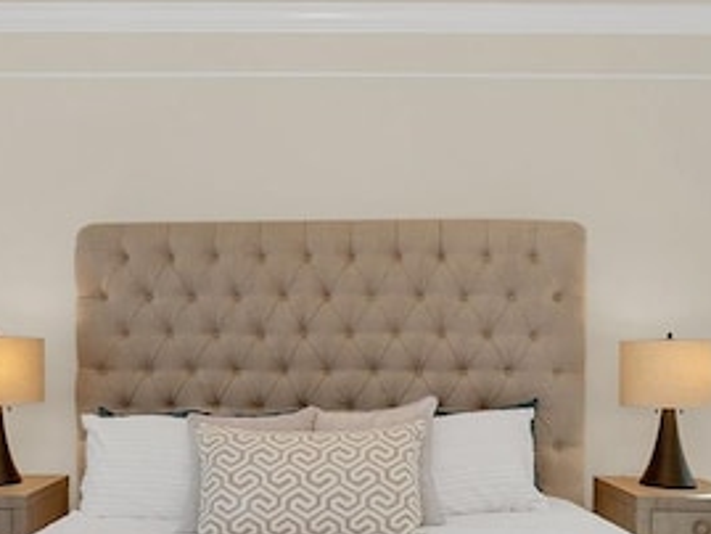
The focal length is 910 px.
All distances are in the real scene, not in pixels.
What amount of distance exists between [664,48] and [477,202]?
3.23 feet

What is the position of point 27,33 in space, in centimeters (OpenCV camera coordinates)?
(-134, -95, 377)

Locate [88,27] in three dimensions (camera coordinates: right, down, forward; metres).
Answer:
(-1.09, -0.96, 3.76)

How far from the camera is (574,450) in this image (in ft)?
11.6

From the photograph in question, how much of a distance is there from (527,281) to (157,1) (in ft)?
6.06

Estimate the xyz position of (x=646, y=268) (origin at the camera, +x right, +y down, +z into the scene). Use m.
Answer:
(1.18, 0.01, 3.76)

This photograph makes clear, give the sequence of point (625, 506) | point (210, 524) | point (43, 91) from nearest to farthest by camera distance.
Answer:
point (210, 524)
point (625, 506)
point (43, 91)

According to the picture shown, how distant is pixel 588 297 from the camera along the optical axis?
3.73 meters

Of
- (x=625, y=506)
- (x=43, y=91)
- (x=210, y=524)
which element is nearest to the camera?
(x=210, y=524)

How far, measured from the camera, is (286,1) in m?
3.73

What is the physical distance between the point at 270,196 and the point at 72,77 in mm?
946

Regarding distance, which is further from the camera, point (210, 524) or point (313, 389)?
point (313, 389)

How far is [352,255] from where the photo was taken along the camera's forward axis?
11.8 feet

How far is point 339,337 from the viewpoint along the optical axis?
3537mm

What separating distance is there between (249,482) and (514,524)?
82cm

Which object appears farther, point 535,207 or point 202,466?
point 535,207

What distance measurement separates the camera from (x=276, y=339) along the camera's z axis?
11.6ft

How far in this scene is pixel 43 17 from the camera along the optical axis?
375 cm

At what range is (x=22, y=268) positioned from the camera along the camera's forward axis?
3683 mm

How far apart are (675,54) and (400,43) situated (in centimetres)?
112

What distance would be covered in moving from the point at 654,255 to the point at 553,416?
801mm

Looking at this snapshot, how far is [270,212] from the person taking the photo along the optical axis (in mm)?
3733

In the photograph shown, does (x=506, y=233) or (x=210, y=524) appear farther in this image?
(x=506, y=233)
